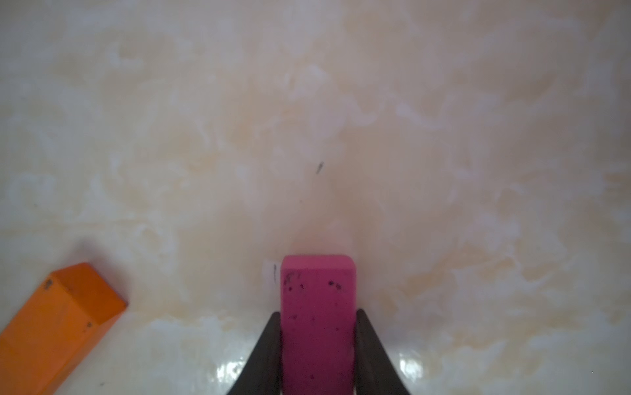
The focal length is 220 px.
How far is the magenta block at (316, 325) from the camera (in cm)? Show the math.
Physical size ≈ 2.7 cm
Opposite edges: (281, 325), (354, 325)
Size in the image = 354 - 281 = 73 px
Distance = focal length · physical size / size in the image = 220 · 2.7 / 73 = 8.1 cm
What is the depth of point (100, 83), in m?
0.10
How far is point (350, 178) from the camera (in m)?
0.10
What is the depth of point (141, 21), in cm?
9.7
